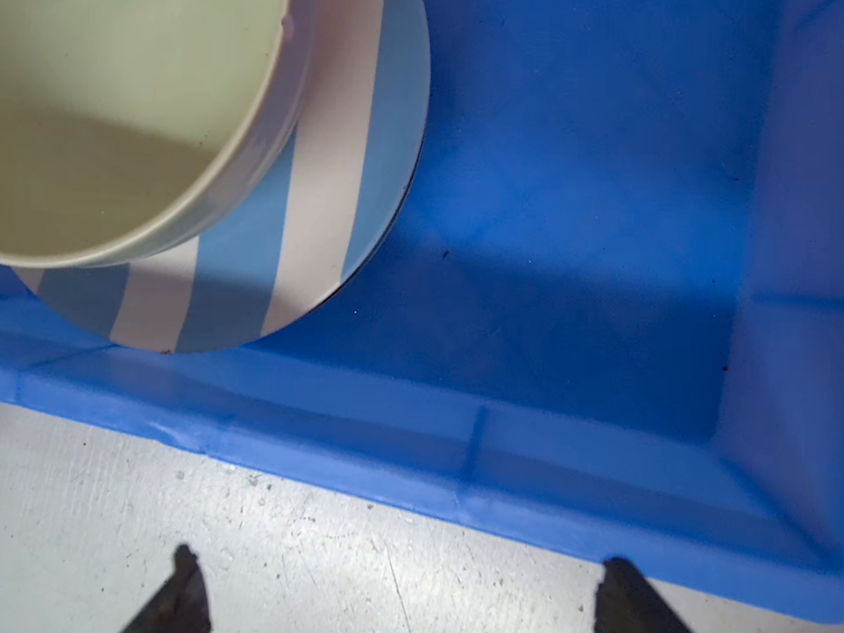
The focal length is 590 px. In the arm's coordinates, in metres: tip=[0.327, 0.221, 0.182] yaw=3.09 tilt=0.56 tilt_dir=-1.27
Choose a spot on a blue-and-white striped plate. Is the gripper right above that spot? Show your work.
Blue-and-white striped plate: at (230, 287)
Spot straight below the gripper: (458, 447)
Error right in the picture ≈ -0.095 m
Error up in the picture ≈ 0.047 m
Picture right, in the arm's axes = (cos(yaw), sin(yaw)) = (cos(3.09), sin(3.09)) = (-0.999, 0.052)
Picture up, in the arm's axes = (-sin(yaw), cos(yaw)) = (-0.052, -0.999)
Move = error right × picture right + error up × picture up = -0.095 × (-0.999, 0.052) + 0.047 × (-0.052, -0.999) = (0.092, -0.052) m
Target = tip + move = (0.327, 0.221) + (0.092, -0.052) = (0.419, 0.169) m
Length of the move = √(0.092² + (-0.052)²) = 0.106 m
Lined up (within 0.02 m)? 0.106 ≥ 0.02, so no
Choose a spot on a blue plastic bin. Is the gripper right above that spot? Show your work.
Blue plastic bin: at (621, 356)
Spot straight below the gripper: (458, 447)
Error right in the picture ≈ 0.059 m
Error up in the picture ≈ 0.020 m
Picture right, in the arm's axes = (cos(yaw), sin(yaw)) = (cos(3.09), sin(3.09)) = (-0.999, 0.052)
Picture up, in the arm's axes = (-sin(yaw), cos(yaw)) = (-0.052, -0.999)
Move = error right × picture right + error up × picture up = 0.059 × (-0.999, 0.052) + 0.020 × (-0.052, -0.999) = (-0.060, -0.017) m
Target = tip + move = (0.327, 0.221) + (-0.060, -0.017) = (0.267, 0.204) m
Length of the move = √((-0.060)² + (-0.017)²) = 0.062 m
Lined up (within 0.02 m)? 0.062 ≥ 0.02, so no
